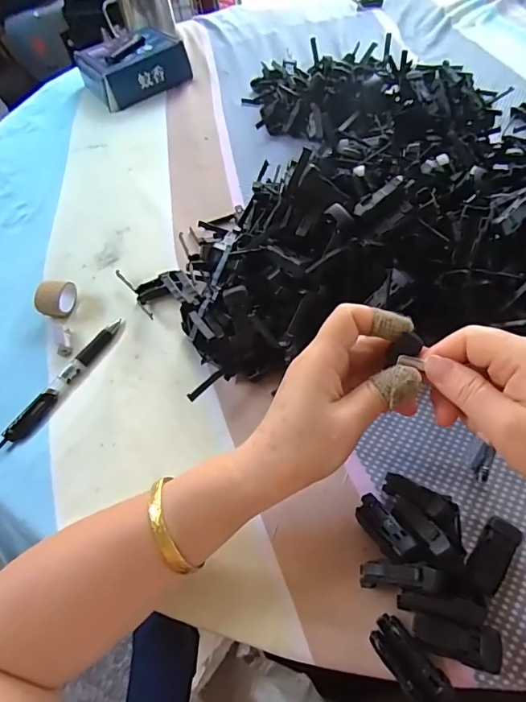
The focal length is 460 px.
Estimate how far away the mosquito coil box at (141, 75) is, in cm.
72.7
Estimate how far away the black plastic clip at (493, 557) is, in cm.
27.9
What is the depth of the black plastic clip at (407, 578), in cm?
26.7
